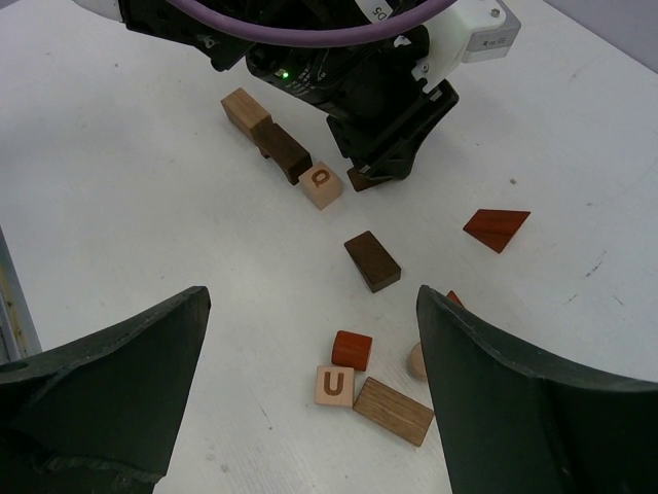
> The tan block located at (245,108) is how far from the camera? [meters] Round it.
0.45
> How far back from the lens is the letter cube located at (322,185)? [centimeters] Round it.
40
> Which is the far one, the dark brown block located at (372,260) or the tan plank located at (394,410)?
dark brown block
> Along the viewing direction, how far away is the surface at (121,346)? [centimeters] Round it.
9
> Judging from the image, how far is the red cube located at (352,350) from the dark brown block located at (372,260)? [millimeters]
86
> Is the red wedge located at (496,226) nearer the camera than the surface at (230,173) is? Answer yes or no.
Yes.
